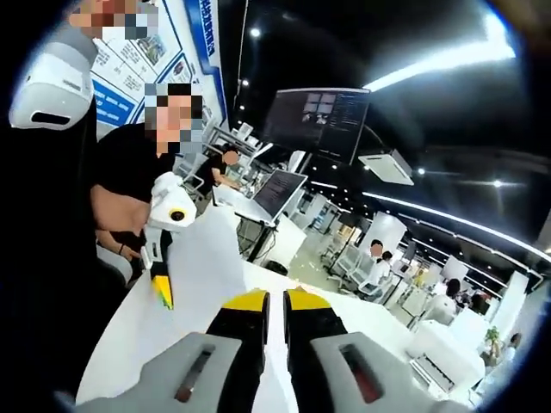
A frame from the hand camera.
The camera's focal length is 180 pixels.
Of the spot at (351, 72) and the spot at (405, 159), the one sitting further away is the spot at (405, 159).
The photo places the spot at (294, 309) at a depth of 0.08 metres.
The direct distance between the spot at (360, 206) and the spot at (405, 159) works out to 3.02 metres.
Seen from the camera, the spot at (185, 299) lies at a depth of 0.18 metres.
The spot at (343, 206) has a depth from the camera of 5.31 metres.
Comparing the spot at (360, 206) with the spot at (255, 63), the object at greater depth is the spot at (360, 206).
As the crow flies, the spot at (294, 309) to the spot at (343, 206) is 5.62 metres.
